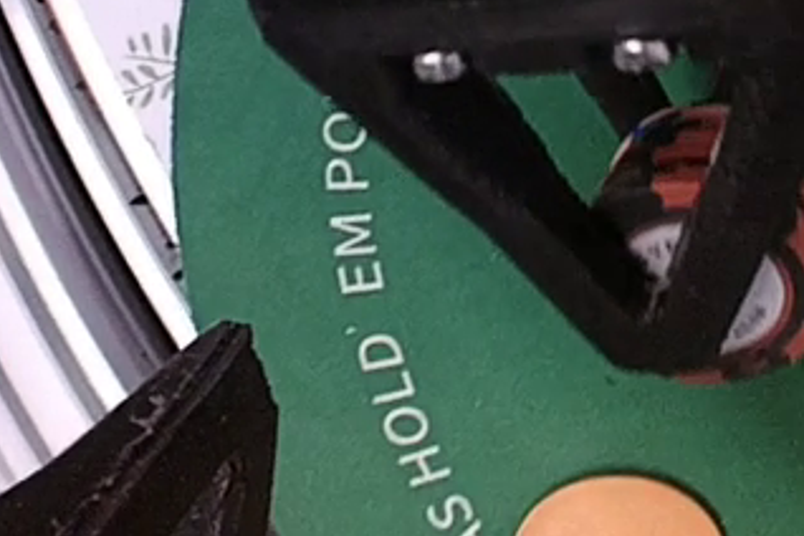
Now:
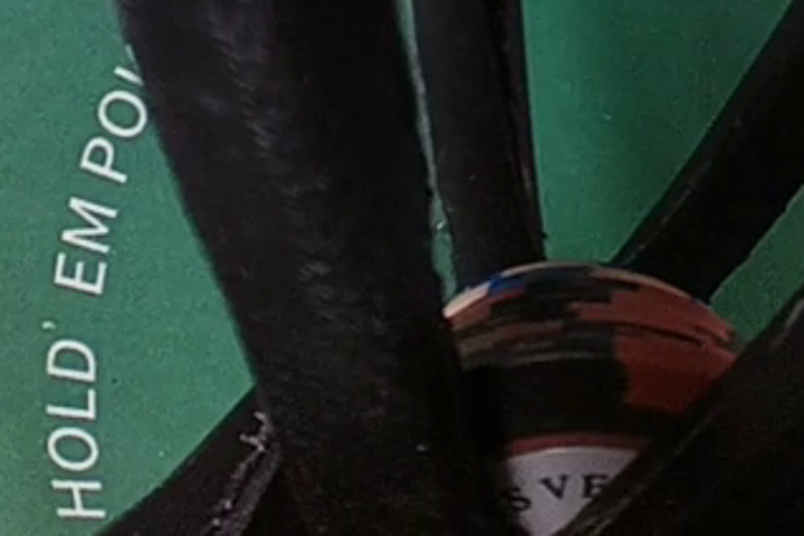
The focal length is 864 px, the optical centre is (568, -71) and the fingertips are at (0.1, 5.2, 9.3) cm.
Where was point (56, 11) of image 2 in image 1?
[260, 72]
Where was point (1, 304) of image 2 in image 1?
[308, 329]
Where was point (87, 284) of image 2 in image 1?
[369, 284]
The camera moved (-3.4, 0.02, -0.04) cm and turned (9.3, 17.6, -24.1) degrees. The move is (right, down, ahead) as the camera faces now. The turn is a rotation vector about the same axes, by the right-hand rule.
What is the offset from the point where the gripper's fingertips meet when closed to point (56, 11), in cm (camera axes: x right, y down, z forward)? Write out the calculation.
Same point in image 1: (260, 72)
Lens distortion: too large to triangulate
Estimated depth: about 16.0 cm
Right of the camera: about -10.8 cm
Down from the camera: about 1.7 cm
From the fingertips = (right, down, depth) - fingertips = (-10.8, 1.7, 16.0) - (0.1, 5.2, 9.3) = (-10.9, -3.5, 6.7) cm
If I closed now, would that point be between the fingertips? no
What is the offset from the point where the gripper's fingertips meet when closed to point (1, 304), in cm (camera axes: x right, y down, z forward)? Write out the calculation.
Same point in image 1: (308, 329)
Lens distortion: too large to triangulate
Estimated depth: about 13.5 cm
Right of the camera: about -11.3 cm
Down from the camera: about 7.5 cm
From the fingertips = (right, down, depth) - fingertips = (-11.3, 7.5, 13.5) - (0.1, 5.2, 9.3) = (-11.4, 2.3, 4.2) cm
If I closed now, would that point be between the fingertips? no
